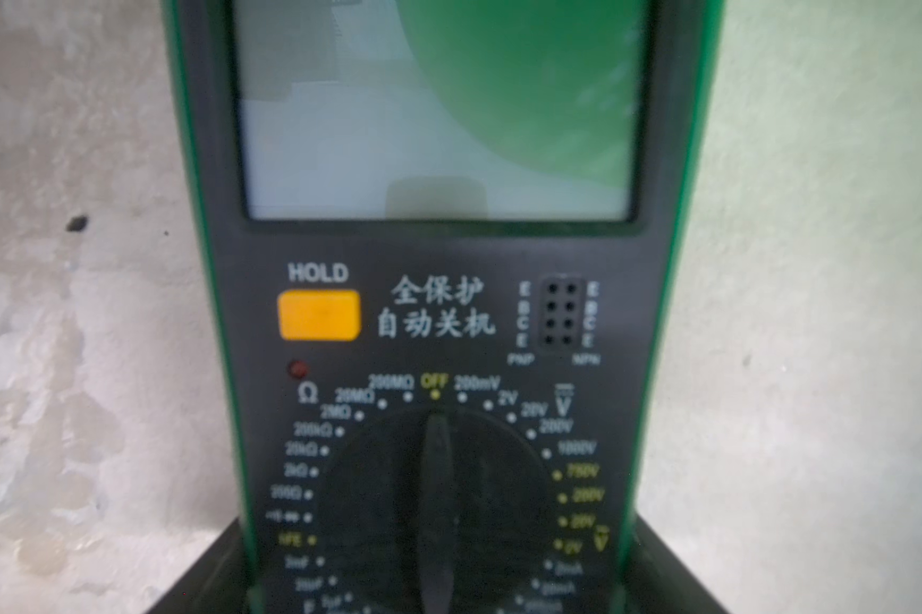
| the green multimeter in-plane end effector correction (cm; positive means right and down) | 0, -8 |
